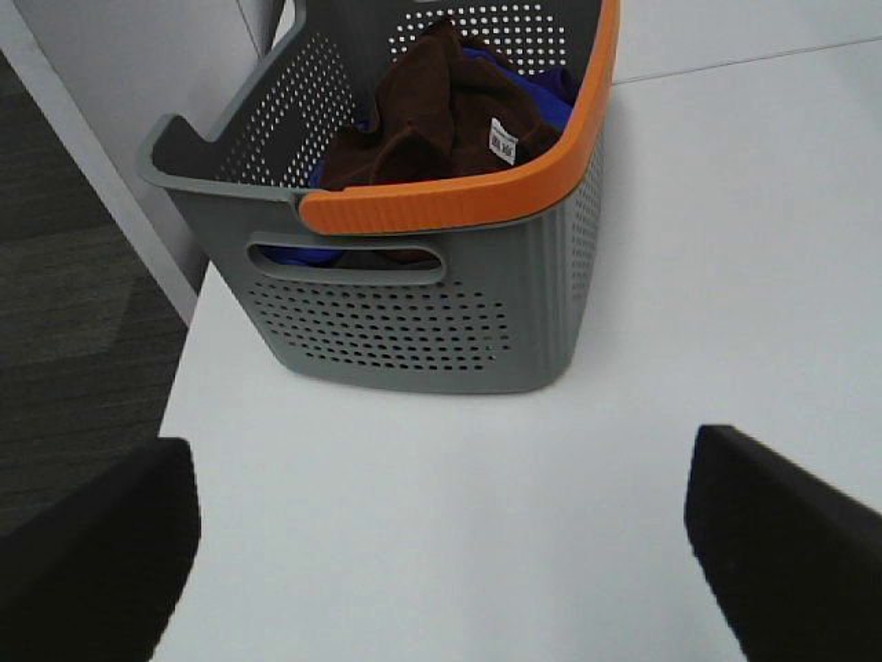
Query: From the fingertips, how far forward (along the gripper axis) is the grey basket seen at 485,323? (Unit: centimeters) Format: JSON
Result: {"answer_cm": 27.7}
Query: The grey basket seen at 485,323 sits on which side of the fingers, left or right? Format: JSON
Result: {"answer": "right"}
